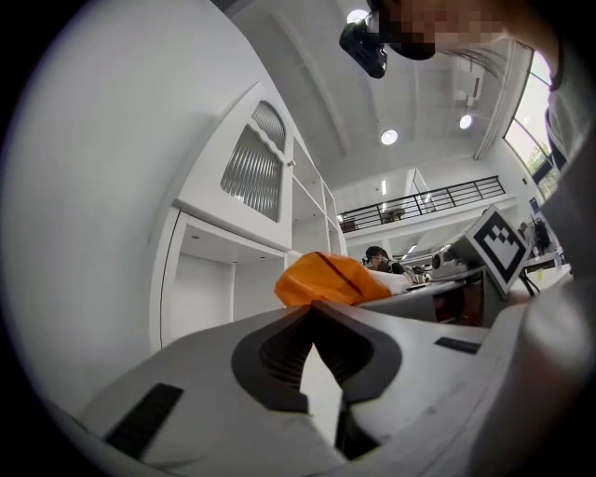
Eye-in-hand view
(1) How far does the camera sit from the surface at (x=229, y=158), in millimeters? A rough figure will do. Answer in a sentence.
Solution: The surface at (x=229, y=158) has a depth from the camera of 253 mm.
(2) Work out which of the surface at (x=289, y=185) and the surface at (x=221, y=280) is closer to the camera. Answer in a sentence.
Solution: Measured from the camera, the closer of the surface at (x=289, y=185) and the surface at (x=221, y=280) is the surface at (x=221, y=280).
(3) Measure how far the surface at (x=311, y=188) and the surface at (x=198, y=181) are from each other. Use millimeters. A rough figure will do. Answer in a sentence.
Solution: Going straight from the surface at (x=311, y=188) to the surface at (x=198, y=181) covers 842 mm.
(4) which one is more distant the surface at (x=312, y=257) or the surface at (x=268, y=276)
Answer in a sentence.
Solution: Between the surface at (x=312, y=257) and the surface at (x=268, y=276), the more distant from the lens is the surface at (x=268, y=276).
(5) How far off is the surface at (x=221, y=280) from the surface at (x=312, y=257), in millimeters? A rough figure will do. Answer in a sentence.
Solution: As the crow flies, the surface at (x=312, y=257) to the surface at (x=221, y=280) is 392 mm.
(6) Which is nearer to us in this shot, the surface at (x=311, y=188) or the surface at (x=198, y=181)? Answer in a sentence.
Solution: Of the surface at (x=311, y=188) and the surface at (x=198, y=181), nearest the camera position is the surface at (x=198, y=181).
